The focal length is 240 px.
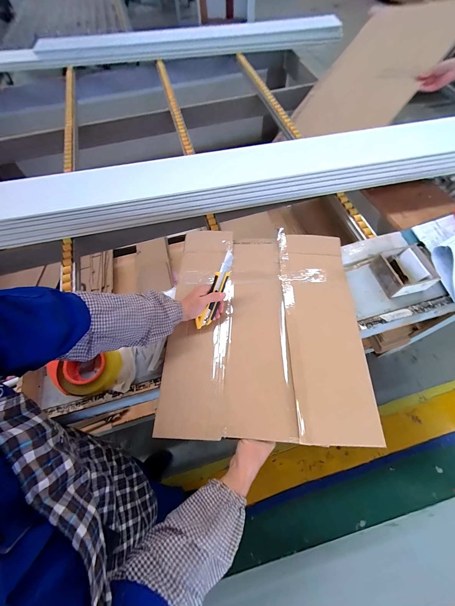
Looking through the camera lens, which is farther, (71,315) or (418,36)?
(418,36)

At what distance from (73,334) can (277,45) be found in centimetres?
177.5

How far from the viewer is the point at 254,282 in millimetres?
593

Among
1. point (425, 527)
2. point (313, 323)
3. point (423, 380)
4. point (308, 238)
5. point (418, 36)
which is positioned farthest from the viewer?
point (423, 380)

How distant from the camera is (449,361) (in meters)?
1.302

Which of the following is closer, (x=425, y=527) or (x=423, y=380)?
(x=425, y=527)

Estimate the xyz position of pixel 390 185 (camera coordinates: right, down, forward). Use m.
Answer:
(0.578, -0.419, 0.850)

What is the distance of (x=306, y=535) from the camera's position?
97.3 cm

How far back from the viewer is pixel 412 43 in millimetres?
987

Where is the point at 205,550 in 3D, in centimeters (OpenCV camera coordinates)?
(-2.9, 32.6, 31.5)

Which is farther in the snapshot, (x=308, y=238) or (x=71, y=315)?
(x=308, y=238)

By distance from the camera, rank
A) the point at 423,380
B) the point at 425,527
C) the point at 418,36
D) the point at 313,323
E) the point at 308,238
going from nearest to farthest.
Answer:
the point at 313,323
the point at 308,238
the point at 425,527
the point at 418,36
the point at 423,380

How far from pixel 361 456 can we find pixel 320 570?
0.462 metres

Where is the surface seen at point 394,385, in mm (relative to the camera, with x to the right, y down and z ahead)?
(883, 436, 1269)

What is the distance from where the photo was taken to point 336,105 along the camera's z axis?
1.146 meters

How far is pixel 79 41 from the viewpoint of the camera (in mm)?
1134

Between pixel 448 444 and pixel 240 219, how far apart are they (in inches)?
56.34

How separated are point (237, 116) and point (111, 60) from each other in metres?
0.721

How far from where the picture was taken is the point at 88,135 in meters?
1.087

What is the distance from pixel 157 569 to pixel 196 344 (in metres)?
0.329

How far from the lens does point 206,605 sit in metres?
0.791

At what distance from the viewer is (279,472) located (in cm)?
107.0

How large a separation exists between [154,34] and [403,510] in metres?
2.417
